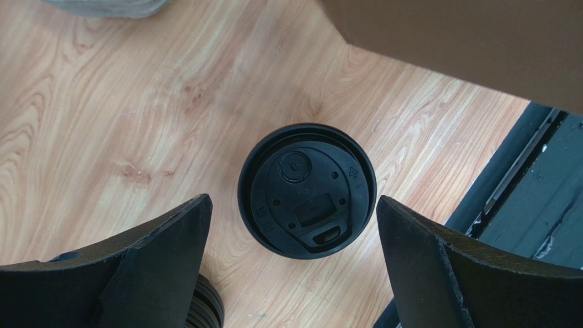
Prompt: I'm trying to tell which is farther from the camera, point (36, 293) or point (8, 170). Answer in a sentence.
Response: Between point (36, 293) and point (8, 170), the greater distance from the camera belongs to point (8, 170).

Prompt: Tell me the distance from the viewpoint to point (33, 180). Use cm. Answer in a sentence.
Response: The image puts point (33, 180) at a depth of 26.3cm.

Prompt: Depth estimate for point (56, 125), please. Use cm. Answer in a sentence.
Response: From the lens, point (56, 125) is about 25.7cm away.

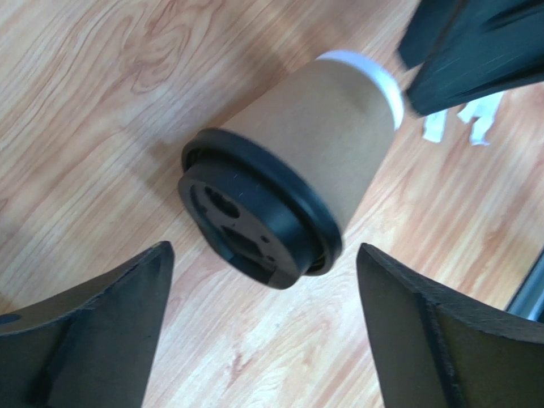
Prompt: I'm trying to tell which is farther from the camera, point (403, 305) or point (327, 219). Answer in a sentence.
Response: Between point (403, 305) and point (327, 219), the greater distance from the camera belongs to point (327, 219).

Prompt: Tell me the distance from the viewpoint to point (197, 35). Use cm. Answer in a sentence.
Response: The image puts point (197, 35) at a depth of 20.0cm.

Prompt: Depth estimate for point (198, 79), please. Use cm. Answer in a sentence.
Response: From the lens, point (198, 79) is about 20.3cm away.

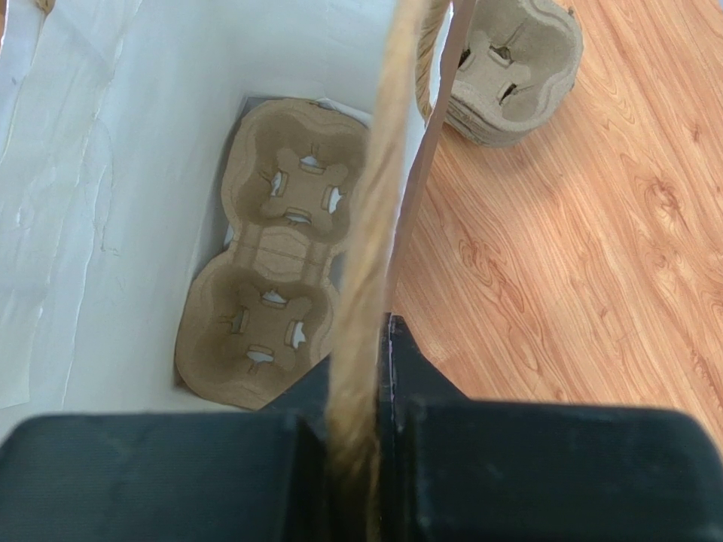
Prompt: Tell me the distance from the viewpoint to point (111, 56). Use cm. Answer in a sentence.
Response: The image puts point (111, 56) at a depth of 21.6cm.

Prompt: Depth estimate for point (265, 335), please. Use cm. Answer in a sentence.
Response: From the lens, point (265, 335) is about 34.0cm away.

